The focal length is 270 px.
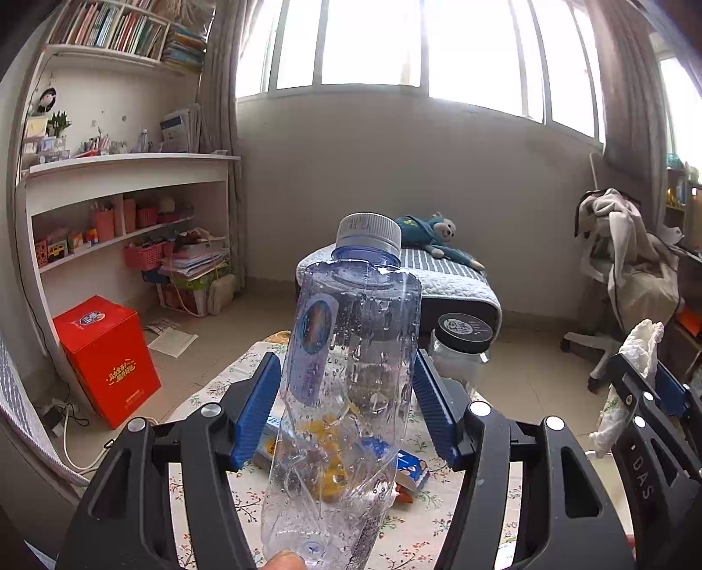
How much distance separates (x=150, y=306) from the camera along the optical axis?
1.185 metres

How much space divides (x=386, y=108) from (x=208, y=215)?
1.010 metres

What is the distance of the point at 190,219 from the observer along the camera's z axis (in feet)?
3.930

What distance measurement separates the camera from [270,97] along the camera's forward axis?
3.507 feet

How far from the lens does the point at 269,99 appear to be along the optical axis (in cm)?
107.4

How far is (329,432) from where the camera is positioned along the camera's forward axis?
0.299 ft

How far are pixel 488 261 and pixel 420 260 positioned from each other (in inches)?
22.59

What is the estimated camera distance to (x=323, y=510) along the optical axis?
0.083 meters

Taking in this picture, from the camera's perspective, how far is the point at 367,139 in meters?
1.075

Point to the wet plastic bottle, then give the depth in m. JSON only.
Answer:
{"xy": [347, 373], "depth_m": 0.096}

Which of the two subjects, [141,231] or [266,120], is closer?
[141,231]

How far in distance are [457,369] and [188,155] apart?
1043 mm

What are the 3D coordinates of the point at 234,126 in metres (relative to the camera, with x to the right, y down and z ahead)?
(-0.532, -0.787, 1.047)

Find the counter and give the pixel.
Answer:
(421,526)

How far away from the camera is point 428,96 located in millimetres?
943

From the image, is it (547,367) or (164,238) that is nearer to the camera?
(547,367)

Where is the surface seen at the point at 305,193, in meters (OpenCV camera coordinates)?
(-0.191, -0.460, 1.221)

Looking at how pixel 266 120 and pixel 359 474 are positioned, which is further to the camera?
pixel 266 120

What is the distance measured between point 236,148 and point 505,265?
142.1cm
